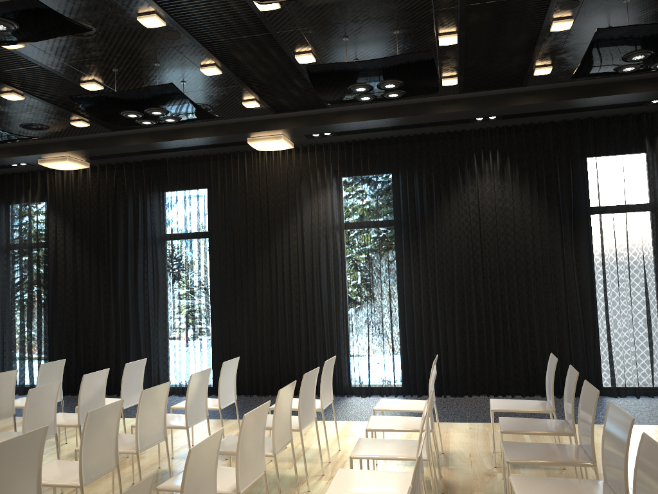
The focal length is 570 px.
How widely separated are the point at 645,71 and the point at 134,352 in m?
7.28

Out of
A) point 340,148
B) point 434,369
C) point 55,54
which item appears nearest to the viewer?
point 434,369

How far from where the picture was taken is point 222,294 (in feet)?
26.5

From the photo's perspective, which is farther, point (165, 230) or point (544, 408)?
point (165, 230)

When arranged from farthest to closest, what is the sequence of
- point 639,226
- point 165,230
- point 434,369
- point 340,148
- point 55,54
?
point 165,230
point 340,148
point 639,226
point 55,54
point 434,369

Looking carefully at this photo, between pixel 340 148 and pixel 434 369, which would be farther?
pixel 340 148

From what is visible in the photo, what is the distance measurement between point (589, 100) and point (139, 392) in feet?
19.3

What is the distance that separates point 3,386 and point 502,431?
433 centimetres

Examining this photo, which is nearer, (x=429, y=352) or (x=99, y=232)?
(x=429, y=352)

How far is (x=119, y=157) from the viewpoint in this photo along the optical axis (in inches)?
332

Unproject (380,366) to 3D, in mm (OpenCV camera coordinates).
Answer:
(679, 1574, 7482)

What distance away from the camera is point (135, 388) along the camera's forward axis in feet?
18.4

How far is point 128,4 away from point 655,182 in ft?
20.5

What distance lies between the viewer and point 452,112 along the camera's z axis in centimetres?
682

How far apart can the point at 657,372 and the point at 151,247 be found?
6.94 m

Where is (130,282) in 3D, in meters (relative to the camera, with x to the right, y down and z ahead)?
(-2.94, 0.52, 8.42)

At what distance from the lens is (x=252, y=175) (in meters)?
8.08

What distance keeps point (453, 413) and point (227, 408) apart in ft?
9.30

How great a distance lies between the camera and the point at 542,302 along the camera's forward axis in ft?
23.4

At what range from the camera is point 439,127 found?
7.47 metres

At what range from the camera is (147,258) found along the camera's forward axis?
329 inches

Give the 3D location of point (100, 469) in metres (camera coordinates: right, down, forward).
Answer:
(-1.38, 1.34, 3.45)

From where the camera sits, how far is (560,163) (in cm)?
726
